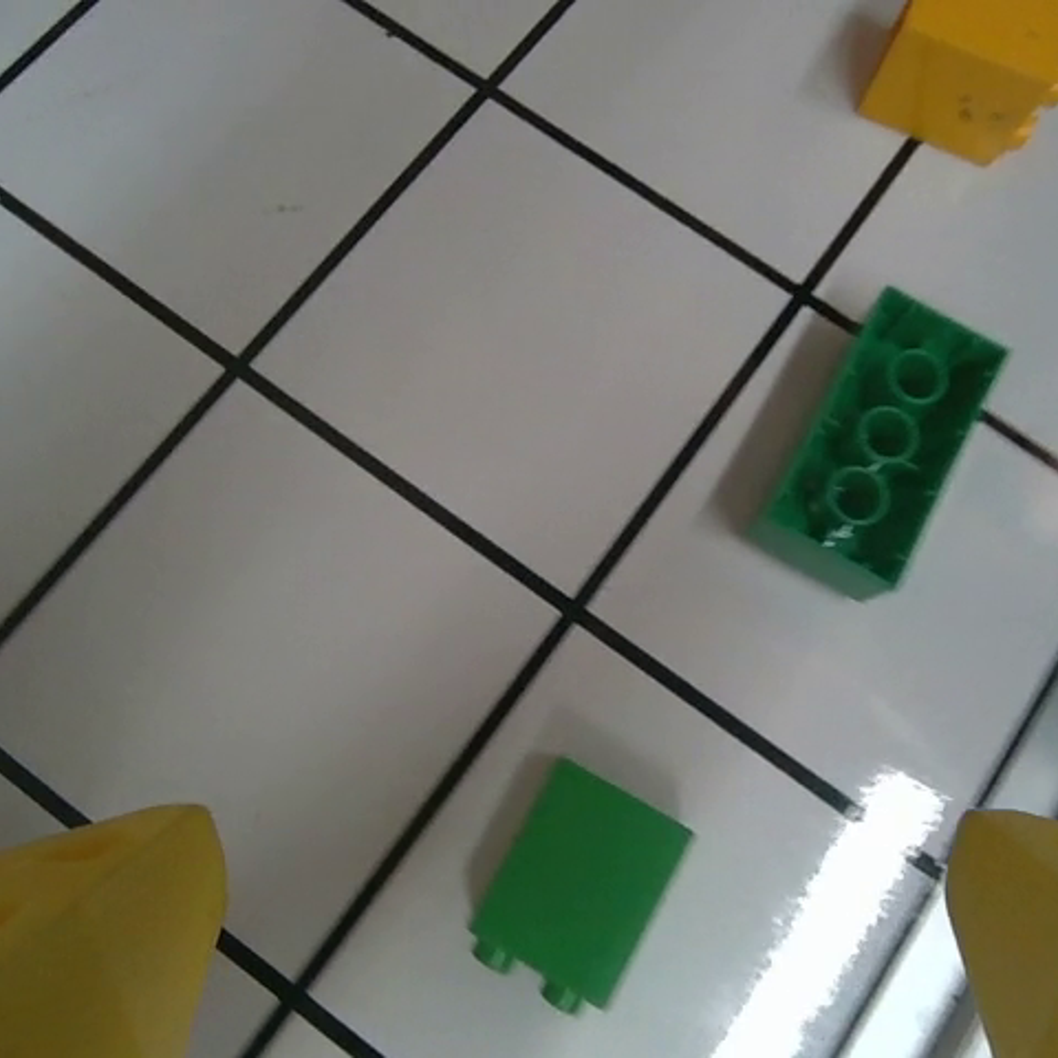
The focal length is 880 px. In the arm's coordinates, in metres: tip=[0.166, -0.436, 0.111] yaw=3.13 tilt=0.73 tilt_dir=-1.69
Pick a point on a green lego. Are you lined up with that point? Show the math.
Green lego: pixel (569, 902)
Going straight down, the gripper lands at: (543, 812)
Offset right in the picture ≈ 0.005 m
Offset up in the picture ≈ -0.017 m
Picture right, in the arm's axes = (cos(yaw), sin(yaw)) = (cos(3.13), sin(3.13)) = (-1.000, 0.012)
Picture up, in the arm's axes = (-sin(yaw), cos(yaw)) = (-0.012, -1.000)
Move = offset right * picture right + offset up * picture up = 0.005 * (-1.000, 0.012) + (-0.017) * (-0.012, -1.000) = (-0.005, 0.017) m
Target = tip + move = (0.166, -0.436) + (-0.005, 0.017) = (0.161, -0.419) m
Length of the move = sqrt((-0.005)^2 + 0.017^2) = 0.018 m
Lined up (within 0.02 m)? 0.018 < 0.02, so yes
